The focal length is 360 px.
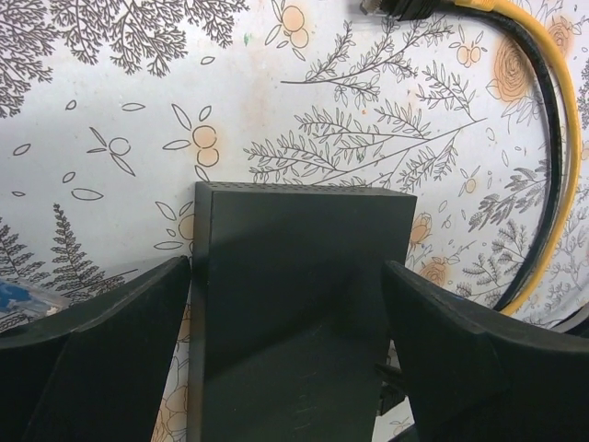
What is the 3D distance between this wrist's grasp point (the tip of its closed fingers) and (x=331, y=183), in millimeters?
52

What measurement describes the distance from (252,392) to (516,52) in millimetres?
240

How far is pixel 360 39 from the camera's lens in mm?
164

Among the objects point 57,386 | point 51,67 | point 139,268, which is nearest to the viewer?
point 57,386

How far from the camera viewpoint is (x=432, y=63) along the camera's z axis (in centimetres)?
18.6

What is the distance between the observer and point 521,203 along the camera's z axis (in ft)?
0.838

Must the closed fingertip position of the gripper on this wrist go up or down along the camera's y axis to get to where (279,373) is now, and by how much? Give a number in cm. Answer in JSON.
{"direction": "down", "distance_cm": 4.7}

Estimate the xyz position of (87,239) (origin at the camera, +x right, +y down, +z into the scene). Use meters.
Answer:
(-0.074, 0.006, 0.133)

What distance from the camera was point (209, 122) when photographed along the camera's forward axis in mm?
142

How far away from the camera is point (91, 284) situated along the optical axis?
0.137m

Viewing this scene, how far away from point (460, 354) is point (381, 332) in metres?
0.104

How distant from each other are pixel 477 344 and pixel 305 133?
0.115 m

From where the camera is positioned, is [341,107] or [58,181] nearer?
[58,181]

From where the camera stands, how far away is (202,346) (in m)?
0.142

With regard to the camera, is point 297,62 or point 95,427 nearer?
point 95,427

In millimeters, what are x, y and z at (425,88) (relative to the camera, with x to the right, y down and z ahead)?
(73, -71, 189)

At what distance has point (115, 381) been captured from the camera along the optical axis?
88mm

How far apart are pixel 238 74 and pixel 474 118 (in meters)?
0.147

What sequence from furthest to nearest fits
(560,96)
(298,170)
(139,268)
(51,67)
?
(560,96) → (298,170) → (139,268) → (51,67)

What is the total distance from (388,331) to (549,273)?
207mm

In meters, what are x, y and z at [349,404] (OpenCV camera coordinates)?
(0.032, 0.093, 0.184)

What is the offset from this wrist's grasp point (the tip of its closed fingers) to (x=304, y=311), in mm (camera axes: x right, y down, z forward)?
(9, 19, 6)

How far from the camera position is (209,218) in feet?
0.422

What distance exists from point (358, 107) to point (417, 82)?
0.039m

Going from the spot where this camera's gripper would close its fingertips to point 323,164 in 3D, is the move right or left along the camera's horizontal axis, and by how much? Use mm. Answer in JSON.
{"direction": "right", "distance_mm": 19}

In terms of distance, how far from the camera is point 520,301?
0.903 feet

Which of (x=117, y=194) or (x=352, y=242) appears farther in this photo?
(x=352, y=242)
